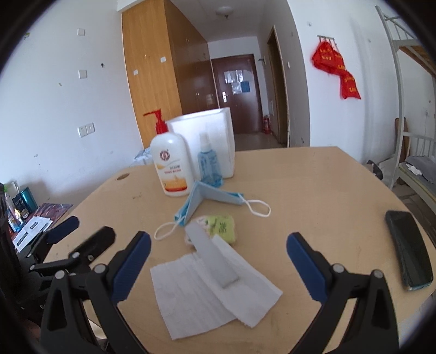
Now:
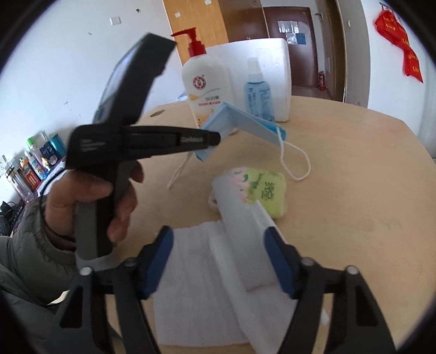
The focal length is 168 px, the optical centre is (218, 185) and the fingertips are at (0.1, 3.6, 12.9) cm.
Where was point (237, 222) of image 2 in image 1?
[206, 249]
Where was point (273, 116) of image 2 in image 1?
[221, 175]
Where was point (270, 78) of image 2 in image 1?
[216, 146]
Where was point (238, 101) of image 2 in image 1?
[194, 167]
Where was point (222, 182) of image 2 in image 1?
[191, 228]
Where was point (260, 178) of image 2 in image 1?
[216, 221]
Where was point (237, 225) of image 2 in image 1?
[207, 251]
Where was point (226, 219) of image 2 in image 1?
[199, 249]
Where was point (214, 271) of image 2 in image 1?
[199, 282]
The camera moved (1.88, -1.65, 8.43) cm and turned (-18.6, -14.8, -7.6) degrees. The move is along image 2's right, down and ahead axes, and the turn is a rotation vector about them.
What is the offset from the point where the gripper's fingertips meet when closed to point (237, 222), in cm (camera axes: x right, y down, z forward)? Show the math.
In image 1: (206, 249)
Lens distortion: too large to triangulate
Estimated depth ~ 13.9 cm
Right of the camera = (x - centre x) * depth / focal length = (237 - 218) * 13.9 / 168 = 1.6 cm
Down from the camera = (y - centre y) * depth / focal length = (222 - 185) * 13.9 / 168 = 3.1 cm
Offset = (right, down, depth) - fingertips = (1.6, 3.1, 13.9) - (0.1, 3.6, 12.9) = (1.5, -0.5, 1.0) cm
Would the fingertips close on that exact spot? maybe
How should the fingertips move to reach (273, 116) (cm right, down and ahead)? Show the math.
In image 1: (221, 175)
Lens distortion: too large to triangulate
Estimated depth ~ 25.7 cm
Right of the camera ~ 9.4 cm
Down from the camera ~ -11.6 cm
Offset = (right, down, depth) - fingertips = (9.4, -11.6, 25.7) - (0.1, 3.6, 12.9) = (9.3, -15.2, 12.8) cm
Would the fingertips close on that exact spot? no
